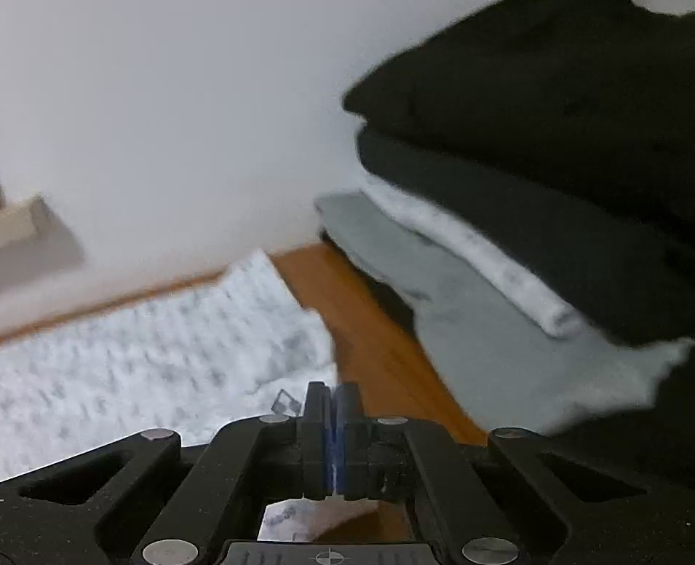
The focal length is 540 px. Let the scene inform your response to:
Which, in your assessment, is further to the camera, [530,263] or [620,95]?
[530,263]

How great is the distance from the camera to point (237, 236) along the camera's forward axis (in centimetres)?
49.8

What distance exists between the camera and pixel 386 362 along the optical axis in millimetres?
329

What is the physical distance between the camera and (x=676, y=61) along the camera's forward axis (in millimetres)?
241

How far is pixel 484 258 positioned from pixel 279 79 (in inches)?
10.55

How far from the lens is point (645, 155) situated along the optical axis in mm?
209

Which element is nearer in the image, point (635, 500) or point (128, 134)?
point (635, 500)

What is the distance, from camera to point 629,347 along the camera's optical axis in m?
0.225

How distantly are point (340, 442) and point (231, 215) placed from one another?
41.0 centimetres

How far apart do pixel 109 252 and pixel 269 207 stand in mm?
152

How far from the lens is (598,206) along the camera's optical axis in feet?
0.755

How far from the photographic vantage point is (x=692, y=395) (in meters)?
0.204

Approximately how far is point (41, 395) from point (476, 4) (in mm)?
518

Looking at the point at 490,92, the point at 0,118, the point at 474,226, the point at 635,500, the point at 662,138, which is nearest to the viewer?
the point at 635,500

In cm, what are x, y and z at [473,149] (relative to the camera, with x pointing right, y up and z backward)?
(7.1, 7.4, -29.8)

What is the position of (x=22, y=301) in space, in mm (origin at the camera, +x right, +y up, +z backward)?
(-299, -19, -447)

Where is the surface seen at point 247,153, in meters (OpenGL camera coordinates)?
(-0.088, 0.114, -0.477)

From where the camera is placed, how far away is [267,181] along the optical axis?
49.1 cm

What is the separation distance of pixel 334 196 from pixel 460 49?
18.3 cm

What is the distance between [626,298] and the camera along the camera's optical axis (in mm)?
218

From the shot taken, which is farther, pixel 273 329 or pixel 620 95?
pixel 273 329

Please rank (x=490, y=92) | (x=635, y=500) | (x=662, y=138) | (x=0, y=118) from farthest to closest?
(x=0, y=118) → (x=490, y=92) → (x=662, y=138) → (x=635, y=500)

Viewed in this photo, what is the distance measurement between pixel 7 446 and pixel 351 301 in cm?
26.3
